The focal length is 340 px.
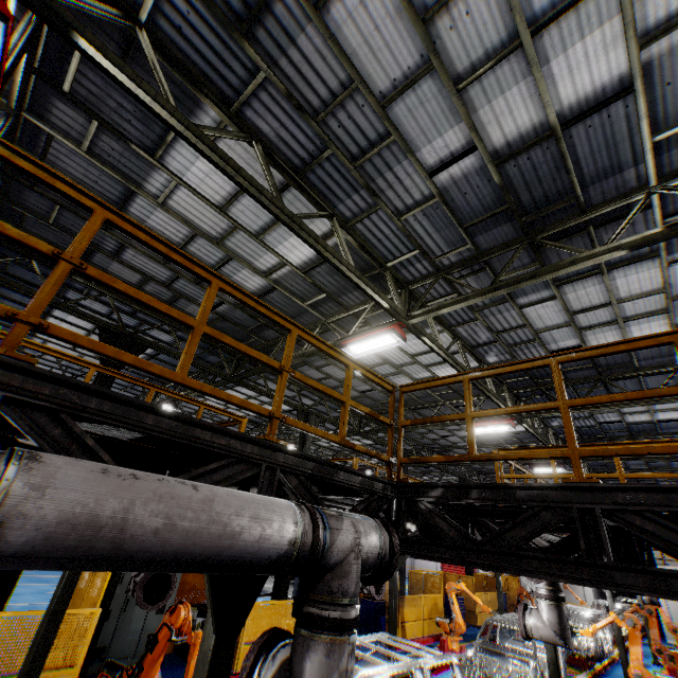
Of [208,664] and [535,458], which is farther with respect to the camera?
[535,458]

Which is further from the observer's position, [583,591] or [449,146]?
[583,591]

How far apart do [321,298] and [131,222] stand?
689 cm

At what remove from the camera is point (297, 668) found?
244 cm

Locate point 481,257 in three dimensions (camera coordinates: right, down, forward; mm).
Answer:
(3070, -1746, 7305)

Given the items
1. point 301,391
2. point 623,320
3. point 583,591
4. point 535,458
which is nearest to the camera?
point 535,458

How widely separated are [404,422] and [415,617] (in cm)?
1586

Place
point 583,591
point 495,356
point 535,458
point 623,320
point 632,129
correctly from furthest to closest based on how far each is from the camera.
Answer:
point 583,591, point 495,356, point 623,320, point 632,129, point 535,458

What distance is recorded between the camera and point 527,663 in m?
8.92

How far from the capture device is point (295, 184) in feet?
20.6

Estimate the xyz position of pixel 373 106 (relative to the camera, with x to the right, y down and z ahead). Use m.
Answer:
(0.52, -3.48, 5.08)

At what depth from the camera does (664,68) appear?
14.3ft

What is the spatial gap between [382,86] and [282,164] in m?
2.03

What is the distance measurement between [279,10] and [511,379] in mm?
12150

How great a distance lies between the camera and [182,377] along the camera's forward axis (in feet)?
8.96

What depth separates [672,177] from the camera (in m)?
5.48

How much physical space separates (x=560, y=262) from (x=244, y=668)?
277 inches

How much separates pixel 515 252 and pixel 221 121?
19.3 ft

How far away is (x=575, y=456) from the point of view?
10.6 ft

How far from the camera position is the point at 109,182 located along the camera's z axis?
273 inches

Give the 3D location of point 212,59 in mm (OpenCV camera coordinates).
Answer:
(-1815, -4001, 4859)

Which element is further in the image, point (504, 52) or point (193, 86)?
point (193, 86)

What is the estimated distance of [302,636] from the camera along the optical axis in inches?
99.6
